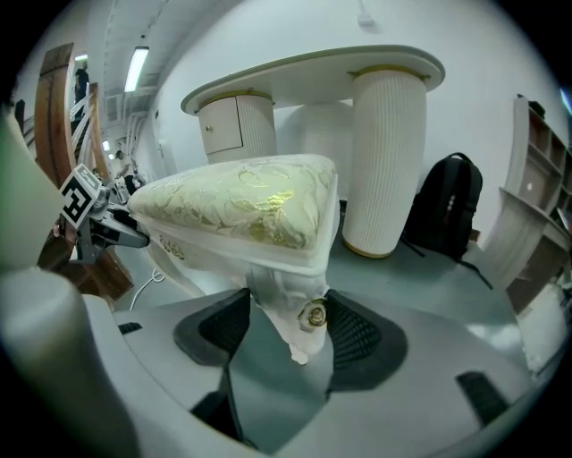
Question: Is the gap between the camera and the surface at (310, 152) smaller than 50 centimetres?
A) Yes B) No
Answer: B) No

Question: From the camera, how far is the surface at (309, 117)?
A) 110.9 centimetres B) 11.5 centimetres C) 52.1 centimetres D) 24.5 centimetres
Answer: C) 52.1 centimetres

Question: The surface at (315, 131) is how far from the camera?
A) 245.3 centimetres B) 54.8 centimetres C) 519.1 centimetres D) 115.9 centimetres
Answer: B) 54.8 centimetres

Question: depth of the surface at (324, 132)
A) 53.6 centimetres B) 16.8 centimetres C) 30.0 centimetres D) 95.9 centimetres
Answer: A) 53.6 centimetres

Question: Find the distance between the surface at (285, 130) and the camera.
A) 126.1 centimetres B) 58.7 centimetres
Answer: B) 58.7 centimetres

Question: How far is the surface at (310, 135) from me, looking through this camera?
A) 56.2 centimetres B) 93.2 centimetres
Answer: A) 56.2 centimetres

